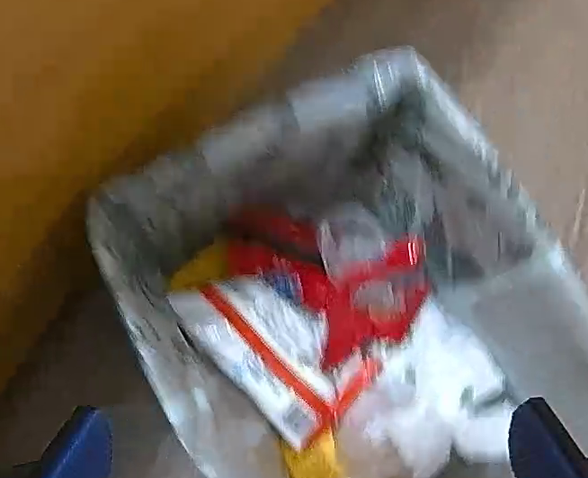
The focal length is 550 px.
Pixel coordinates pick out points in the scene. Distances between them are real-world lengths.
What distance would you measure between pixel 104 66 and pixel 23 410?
1.040ft

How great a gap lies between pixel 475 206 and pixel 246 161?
148 millimetres

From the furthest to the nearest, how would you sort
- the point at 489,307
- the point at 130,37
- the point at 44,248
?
1. the point at 489,307
2. the point at 44,248
3. the point at 130,37

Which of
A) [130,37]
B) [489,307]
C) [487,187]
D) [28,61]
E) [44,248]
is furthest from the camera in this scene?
[489,307]

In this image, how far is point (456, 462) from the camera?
388mm

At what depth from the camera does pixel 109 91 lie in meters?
0.230

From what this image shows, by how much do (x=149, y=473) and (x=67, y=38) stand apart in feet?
1.149

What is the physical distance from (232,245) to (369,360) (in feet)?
0.443

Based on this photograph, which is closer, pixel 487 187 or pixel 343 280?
pixel 487 187

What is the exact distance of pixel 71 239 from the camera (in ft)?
1.013

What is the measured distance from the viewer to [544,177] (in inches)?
20.58

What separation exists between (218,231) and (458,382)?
213 mm

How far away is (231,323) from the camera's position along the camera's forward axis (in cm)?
39.0

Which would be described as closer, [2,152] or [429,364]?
[2,152]

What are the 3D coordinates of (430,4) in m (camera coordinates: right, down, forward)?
(0.149, -0.260, 0.563)

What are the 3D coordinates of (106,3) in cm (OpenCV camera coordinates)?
(-6.7, -8.5, 17.9)

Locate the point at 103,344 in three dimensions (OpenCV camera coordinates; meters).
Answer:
(-0.155, 0.085, 0.429)

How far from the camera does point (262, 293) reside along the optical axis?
403 millimetres

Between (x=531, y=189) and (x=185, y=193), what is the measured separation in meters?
0.360

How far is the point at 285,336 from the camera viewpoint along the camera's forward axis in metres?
0.395

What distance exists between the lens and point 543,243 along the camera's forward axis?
0.308 metres

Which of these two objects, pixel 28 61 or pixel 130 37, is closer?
pixel 28 61

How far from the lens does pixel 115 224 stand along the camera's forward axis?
290 mm
